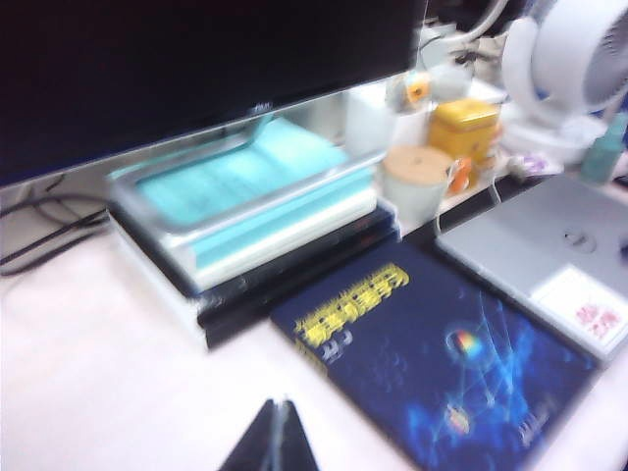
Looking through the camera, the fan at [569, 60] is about 25.5 inches away.
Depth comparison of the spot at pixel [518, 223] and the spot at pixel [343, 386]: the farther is the spot at pixel [518, 223].
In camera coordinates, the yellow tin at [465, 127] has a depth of 24.6 inches.
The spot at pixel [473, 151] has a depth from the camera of 26.3 inches.
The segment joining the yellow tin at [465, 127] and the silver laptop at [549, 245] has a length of 7.7 inches.
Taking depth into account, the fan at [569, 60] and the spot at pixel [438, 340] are 18.9 inches apart.
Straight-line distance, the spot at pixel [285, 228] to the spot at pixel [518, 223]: 12.8 inches.
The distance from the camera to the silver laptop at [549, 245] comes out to 22.4 inches.
